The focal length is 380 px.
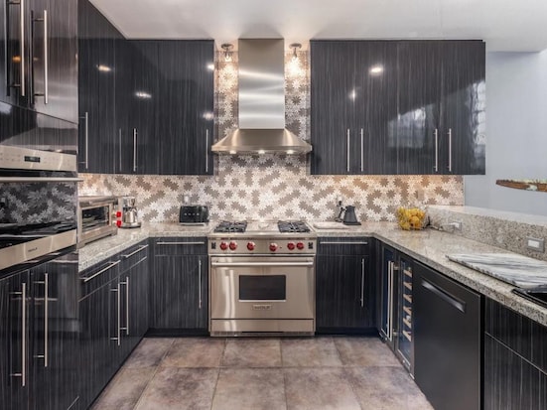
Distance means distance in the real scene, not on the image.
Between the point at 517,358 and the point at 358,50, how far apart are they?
288cm

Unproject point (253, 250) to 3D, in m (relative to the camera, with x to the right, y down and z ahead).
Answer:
(-0.17, 0.39, 3.24)

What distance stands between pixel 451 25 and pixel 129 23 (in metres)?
2.65

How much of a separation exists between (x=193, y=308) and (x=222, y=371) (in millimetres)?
704

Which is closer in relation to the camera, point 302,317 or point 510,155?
point 302,317

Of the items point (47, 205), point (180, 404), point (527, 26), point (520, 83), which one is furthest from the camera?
point (520, 83)

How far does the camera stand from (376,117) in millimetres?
3496

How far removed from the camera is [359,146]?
11.5 ft

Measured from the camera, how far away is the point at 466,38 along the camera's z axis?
3.44m

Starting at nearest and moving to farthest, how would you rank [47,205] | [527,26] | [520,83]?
[47,205]
[527,26]
[520,83]

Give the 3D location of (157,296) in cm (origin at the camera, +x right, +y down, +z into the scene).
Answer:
(-99, 78, 325)

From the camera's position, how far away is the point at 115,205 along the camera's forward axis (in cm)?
302

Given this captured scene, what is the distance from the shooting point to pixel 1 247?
4.28ft

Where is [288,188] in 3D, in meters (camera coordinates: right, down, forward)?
(0.15, -0.17, 3.90)

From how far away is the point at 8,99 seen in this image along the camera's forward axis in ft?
4.39

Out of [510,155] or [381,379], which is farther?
[510,155]

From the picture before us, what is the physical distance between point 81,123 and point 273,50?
1.79 m

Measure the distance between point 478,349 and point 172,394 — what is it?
1802 mm

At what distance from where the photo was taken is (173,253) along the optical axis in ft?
10.7

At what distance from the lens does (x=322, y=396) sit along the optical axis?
2.41 metres

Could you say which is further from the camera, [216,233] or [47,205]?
[216,233]

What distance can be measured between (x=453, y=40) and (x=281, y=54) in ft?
5.07

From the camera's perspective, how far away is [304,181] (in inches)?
153
